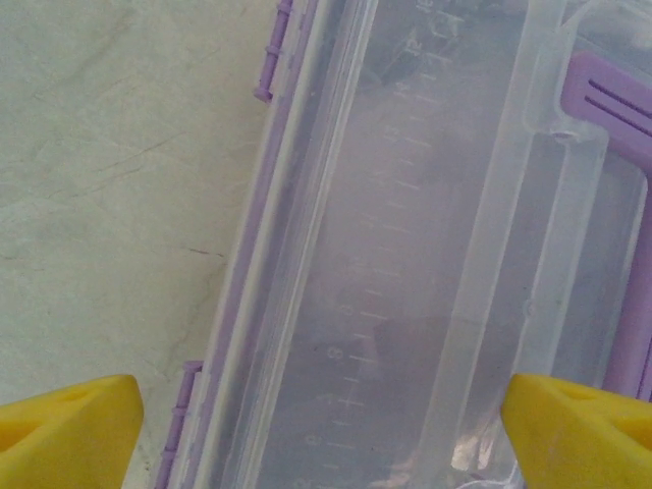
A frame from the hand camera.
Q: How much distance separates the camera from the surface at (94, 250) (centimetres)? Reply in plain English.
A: In camera coordinates, the surface at (94, 250) has a depth of 19.8 centimetres.
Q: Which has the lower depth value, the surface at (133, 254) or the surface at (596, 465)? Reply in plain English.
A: The surface at (133, 254) and the surface at (596, 465) differ in depth, and the closer of them is the surface at (596, 465).
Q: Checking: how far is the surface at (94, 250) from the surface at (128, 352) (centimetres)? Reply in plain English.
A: Taking depth into account, the surface at (94, 250) and the surface at (128, 352) are 5.5 centimetres apart.
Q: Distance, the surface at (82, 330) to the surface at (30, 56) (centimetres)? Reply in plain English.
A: distance from the surface at (82, 330) to the surface at (30, 56) is roughly 13.7 centimetres
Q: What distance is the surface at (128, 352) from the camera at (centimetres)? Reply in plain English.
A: The camera is separated from the surface at (128, 352) by 20.2 centimetres.
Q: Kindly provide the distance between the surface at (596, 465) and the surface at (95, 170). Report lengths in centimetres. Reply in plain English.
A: A straight line from the surface at (596, 465) to the surface at (95, 170) would be 21.9 centimetres long.
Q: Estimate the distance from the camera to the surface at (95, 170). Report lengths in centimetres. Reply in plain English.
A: In camera coordinates, the surface at (95, 170) has a depth of 19.8 centimetres.
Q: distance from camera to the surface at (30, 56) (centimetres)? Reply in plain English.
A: Judging by eye, the surface at (30, 56) is 19.3 centimetres from the camera.
